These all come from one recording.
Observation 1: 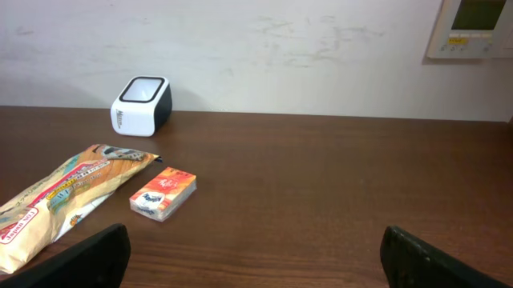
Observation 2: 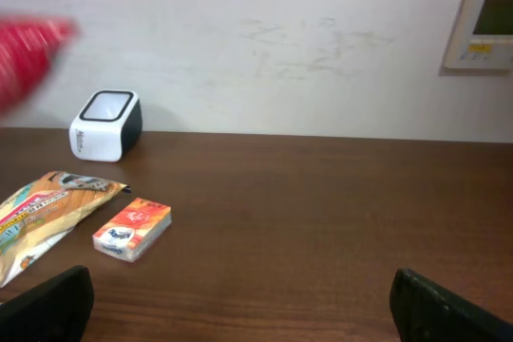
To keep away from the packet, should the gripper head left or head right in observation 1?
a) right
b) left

a

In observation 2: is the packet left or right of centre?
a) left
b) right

a

